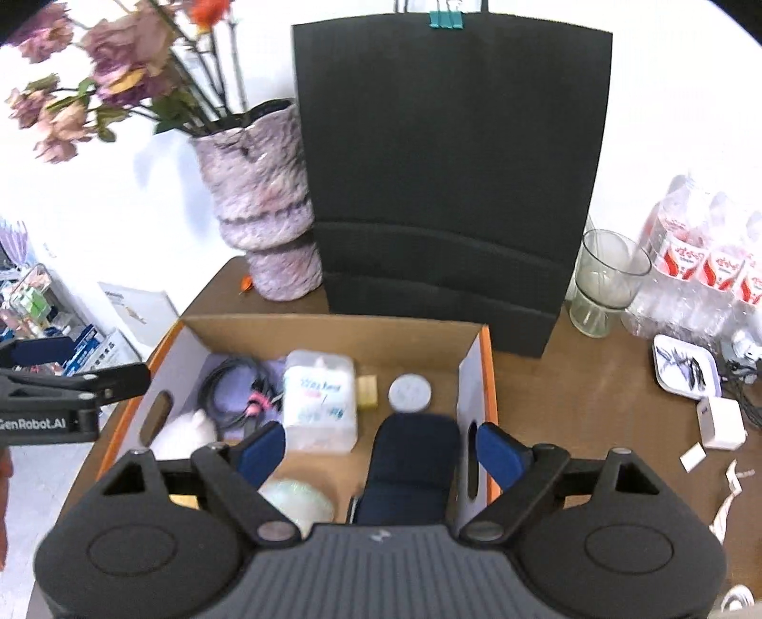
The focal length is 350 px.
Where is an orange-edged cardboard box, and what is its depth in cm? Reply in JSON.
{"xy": [334, 329], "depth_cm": 33.8}
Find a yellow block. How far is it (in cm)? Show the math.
Location: (368, 393)
Endpoints: (367, 374), (367, 409)
Span in the image = 409 - 374 = 35 px
Physical span ≈ 3.6 cm
Distance = focal length * physical span / span in the image = 350 * 3.6 / 35 = 36.0 cm
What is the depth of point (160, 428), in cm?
30.9
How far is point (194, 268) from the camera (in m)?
0.672
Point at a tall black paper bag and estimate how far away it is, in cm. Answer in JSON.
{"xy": [448, 191], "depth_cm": 27.6}
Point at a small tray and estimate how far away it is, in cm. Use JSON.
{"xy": [686, 367], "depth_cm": 31.4}
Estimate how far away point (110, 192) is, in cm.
56.6
